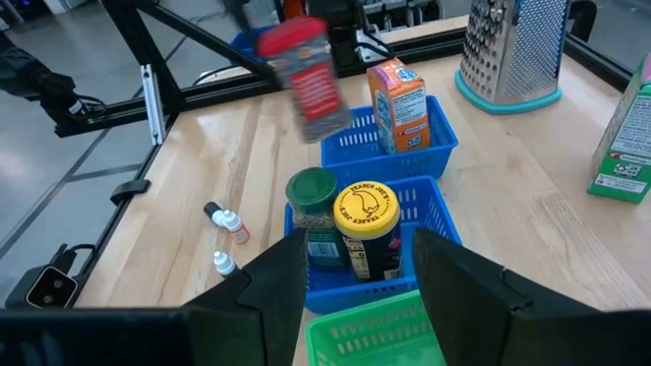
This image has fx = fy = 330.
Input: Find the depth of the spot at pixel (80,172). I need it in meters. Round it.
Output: Around 2.21 m.
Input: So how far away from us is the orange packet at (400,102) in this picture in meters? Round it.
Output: Around 0.34 m.
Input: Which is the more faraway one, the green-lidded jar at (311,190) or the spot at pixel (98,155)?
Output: The spot at pixel (98,155).
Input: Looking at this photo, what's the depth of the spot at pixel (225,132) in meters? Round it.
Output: Around 0.59 m.
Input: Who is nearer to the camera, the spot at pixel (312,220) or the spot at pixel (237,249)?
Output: The spot at pixel (312,220).
